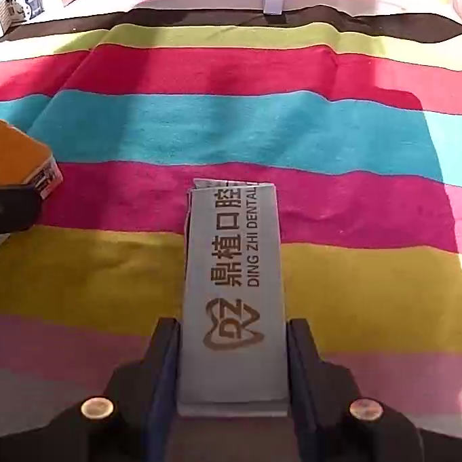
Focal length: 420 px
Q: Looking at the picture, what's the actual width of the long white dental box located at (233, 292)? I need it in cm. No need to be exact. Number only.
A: 3
